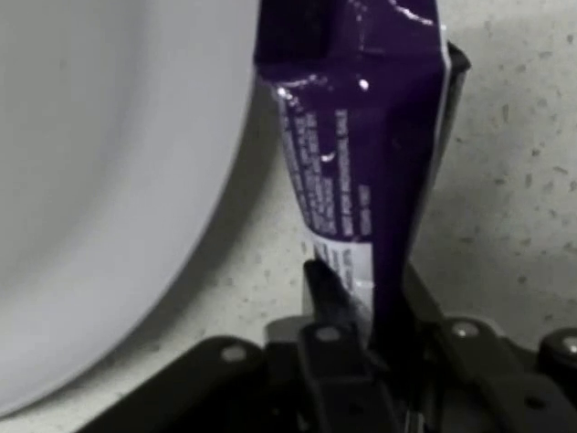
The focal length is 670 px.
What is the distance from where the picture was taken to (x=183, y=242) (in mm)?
190

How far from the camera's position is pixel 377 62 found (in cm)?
11.7

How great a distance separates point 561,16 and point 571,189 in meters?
0.049

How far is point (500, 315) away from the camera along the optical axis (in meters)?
0.211

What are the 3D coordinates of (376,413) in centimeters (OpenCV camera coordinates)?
(1.2, 2.8, 9.5)

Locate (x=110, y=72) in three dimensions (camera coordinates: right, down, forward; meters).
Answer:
(-0.052, -0.042, 0.191)

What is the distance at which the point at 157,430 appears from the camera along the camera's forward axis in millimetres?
98

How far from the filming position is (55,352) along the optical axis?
20.0 cm

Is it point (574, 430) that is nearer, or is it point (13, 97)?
point (574, 430)

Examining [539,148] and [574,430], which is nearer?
[574,430]

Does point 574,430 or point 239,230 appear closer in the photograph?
point 574,430

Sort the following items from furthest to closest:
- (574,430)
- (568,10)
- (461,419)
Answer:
1. (568,10)
2. (461,419)
3. (574,430)

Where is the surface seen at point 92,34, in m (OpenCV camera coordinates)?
(-0.056, -0.052, 0.189)

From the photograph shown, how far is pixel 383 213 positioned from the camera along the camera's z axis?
5.10 inches

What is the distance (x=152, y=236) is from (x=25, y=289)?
47mm

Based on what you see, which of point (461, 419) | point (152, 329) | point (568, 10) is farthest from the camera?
point (152, 329)

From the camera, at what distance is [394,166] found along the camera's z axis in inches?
4.89

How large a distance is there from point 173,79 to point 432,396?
112 mm

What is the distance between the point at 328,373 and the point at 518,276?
0.386 ft

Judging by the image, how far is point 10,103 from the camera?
0.192 m

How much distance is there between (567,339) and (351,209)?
4.5 centimetres

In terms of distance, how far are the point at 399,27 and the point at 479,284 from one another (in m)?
0.113

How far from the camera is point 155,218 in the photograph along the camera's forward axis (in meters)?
0.193
